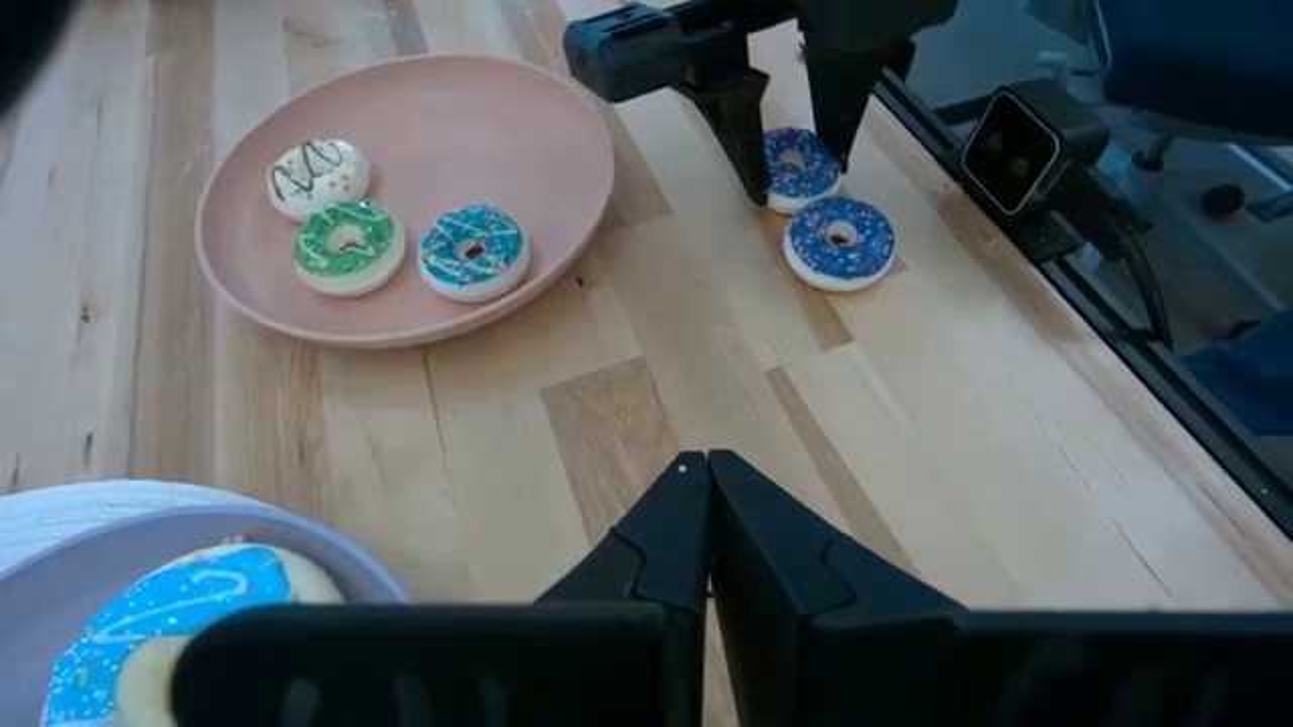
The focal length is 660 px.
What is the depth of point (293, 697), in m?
0.036
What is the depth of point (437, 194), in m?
0.330
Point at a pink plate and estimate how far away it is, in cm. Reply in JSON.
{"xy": [477, 132], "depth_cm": 35.3}
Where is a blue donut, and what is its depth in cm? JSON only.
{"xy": [841, 241], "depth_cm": 29.4}
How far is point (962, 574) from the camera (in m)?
0.227
